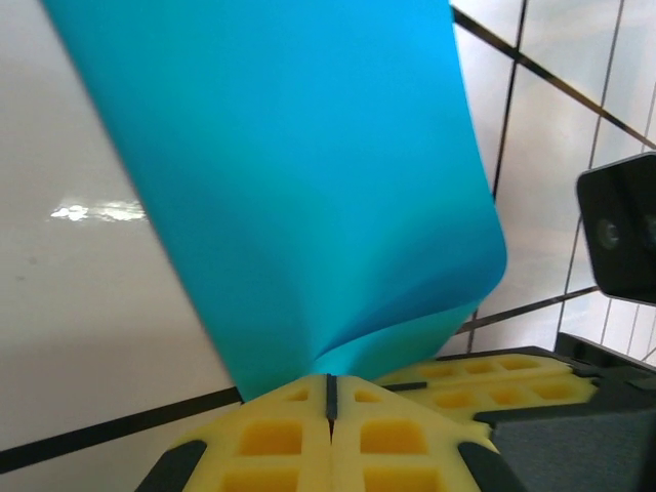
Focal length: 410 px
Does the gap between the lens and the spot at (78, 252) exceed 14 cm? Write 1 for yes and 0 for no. 0
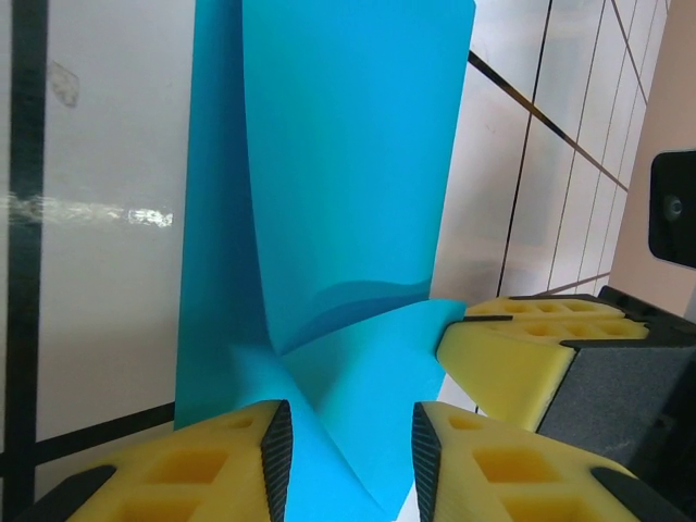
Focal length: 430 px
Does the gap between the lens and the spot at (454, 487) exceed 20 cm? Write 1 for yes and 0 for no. 0
